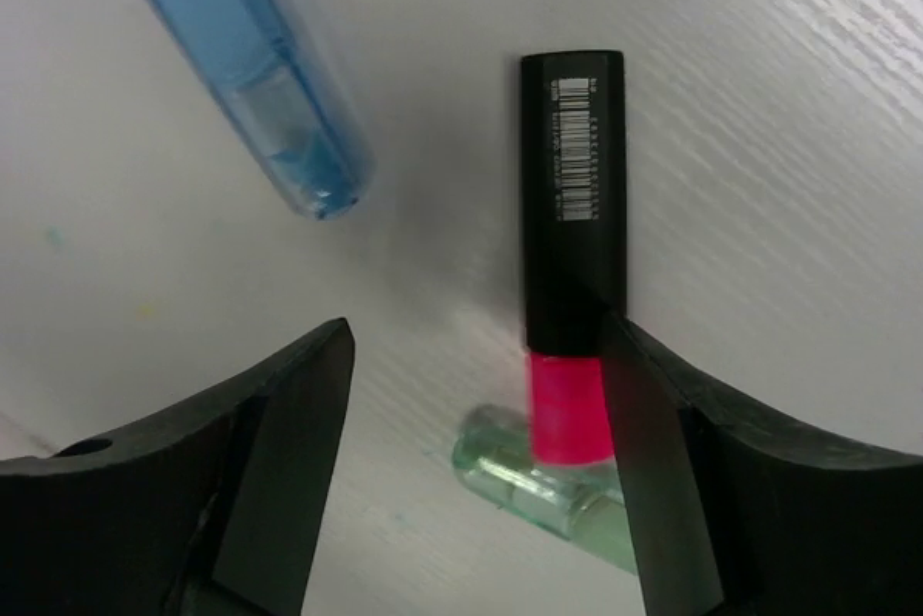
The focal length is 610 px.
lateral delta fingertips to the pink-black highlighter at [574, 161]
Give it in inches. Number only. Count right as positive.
+1

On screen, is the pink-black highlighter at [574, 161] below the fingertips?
no

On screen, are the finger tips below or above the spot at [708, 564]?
above

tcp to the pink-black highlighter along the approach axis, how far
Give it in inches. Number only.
1

